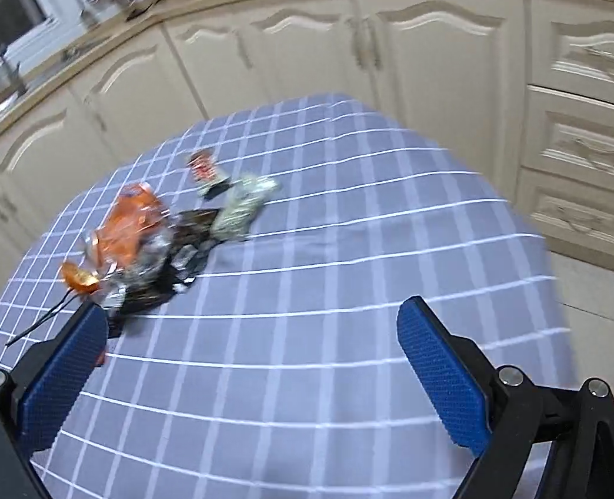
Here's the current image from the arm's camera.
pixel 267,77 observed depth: 1.06 metres
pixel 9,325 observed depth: 0.30 metres
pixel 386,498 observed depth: 0.15 metres
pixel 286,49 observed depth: 0.93 metres
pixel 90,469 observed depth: 0.19 metres
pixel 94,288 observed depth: 0.30 metres
